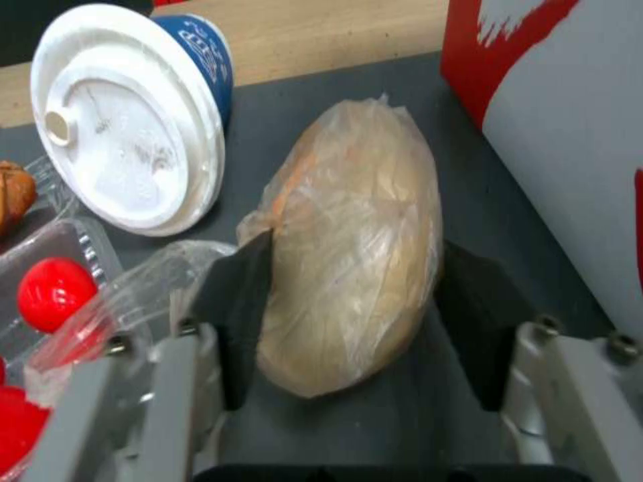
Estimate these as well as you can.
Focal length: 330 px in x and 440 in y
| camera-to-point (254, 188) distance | 208 mm. |
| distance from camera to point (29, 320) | 143 mm. |
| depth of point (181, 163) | 158 mm. |
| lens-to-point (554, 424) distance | 71 mm. |
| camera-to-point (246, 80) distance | 301 mm. |
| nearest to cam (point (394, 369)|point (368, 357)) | Point (368, 357). |
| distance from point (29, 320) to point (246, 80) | 218 mm. |
